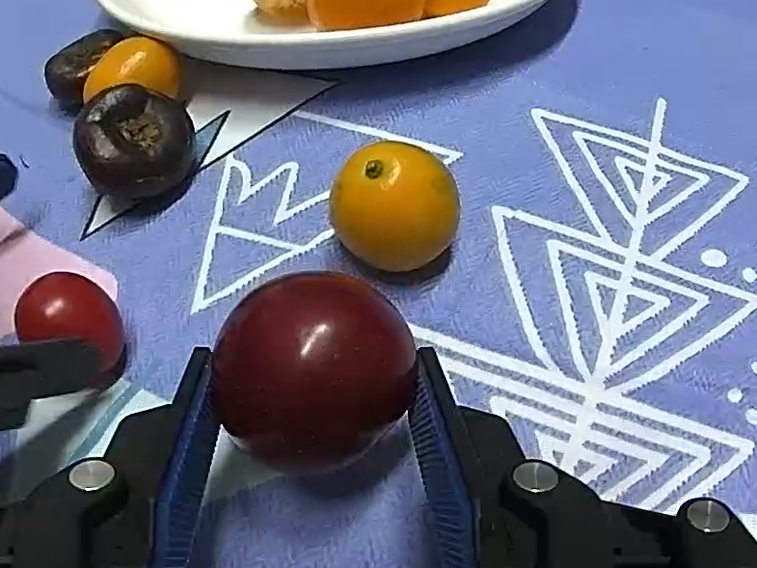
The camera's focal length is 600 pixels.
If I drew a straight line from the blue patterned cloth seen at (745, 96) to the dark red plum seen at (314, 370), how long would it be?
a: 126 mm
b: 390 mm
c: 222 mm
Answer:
c
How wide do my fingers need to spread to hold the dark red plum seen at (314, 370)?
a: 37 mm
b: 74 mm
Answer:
a
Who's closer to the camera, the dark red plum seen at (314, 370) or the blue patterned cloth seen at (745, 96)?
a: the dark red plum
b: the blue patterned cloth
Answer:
a
